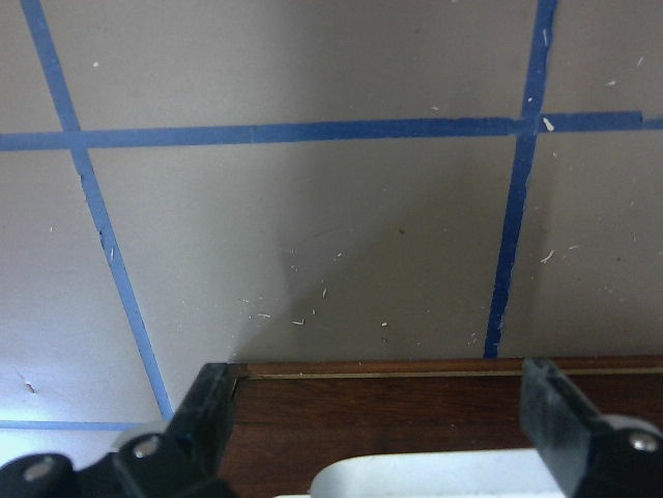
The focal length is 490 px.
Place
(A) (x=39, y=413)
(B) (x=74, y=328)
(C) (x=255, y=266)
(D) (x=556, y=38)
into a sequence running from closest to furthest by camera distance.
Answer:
(D) (x=556, y=38)
(C) (x=255, y=266)
(B) (x=74, y=328)
(A) (x=39, y=413)

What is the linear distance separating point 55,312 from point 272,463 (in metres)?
0.183

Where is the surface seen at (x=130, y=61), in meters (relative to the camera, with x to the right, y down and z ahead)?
(-0.104, -0.092, 0.239)

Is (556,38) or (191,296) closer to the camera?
(556,38)

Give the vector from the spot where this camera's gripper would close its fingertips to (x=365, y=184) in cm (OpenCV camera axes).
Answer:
(0.3, -7.4, 10.6)

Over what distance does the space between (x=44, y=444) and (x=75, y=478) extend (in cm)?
38.4

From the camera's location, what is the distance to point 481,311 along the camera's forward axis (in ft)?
1.005

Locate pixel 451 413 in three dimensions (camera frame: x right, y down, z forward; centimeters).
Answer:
(6.7, 9.9, 29.1)

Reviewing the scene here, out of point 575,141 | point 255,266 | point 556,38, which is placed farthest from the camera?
point 255,266

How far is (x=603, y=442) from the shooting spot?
9.7 centimetres

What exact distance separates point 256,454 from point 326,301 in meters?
0.098

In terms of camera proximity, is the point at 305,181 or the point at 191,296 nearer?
the point at 305,181

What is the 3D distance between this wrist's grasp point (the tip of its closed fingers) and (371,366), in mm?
174

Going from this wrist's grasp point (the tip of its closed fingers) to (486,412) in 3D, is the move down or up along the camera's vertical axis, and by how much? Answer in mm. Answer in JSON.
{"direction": "down", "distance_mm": 60}

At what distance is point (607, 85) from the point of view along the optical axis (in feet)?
0.760

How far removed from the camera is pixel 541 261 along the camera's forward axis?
285 mm

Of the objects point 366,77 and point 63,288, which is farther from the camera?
point 63,288

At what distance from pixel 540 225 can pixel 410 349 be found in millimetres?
117

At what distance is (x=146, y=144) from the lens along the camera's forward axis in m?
0.261

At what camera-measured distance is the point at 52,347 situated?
34.5cm

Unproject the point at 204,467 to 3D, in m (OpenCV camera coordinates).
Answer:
(-0.029, 0.047, 0.103)

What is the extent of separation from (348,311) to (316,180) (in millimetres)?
93

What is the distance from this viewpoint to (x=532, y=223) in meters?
0.272

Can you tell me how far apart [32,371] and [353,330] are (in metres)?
0.245

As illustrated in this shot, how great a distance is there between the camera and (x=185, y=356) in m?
0.342

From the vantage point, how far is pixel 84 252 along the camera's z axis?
0.986 ft

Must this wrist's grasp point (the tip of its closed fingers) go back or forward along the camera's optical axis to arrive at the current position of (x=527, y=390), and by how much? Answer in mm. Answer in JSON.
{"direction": "back", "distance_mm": 23}
